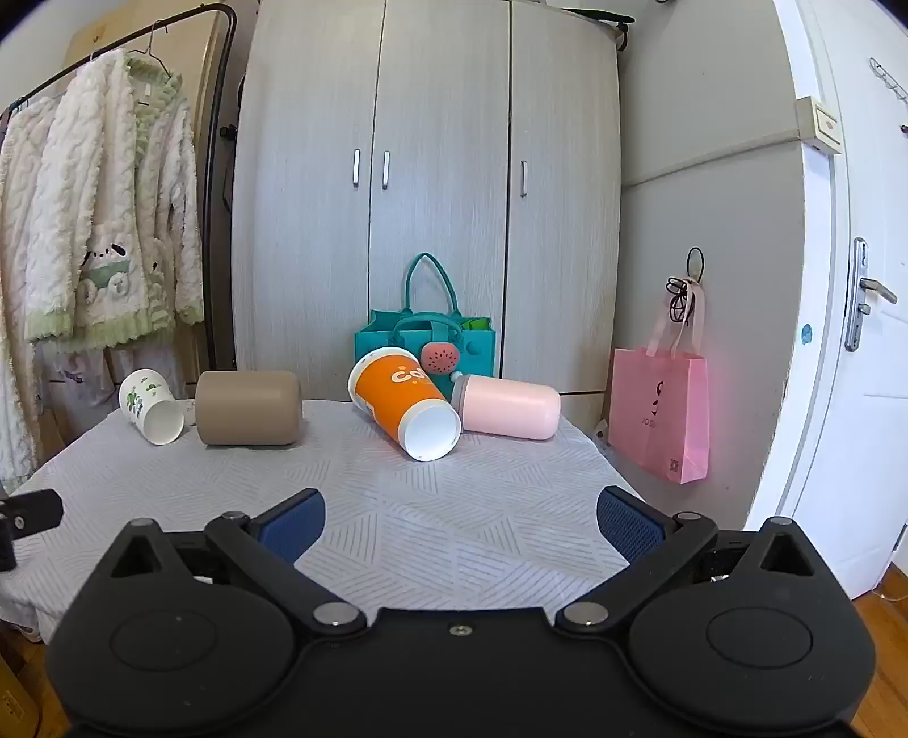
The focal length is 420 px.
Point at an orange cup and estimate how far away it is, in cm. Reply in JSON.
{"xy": [389, 385], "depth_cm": 41.4}
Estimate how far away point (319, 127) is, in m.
0.839
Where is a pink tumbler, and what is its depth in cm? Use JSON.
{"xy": [487, 403], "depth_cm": 43.9}
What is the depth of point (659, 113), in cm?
85.3
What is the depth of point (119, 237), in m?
0.557
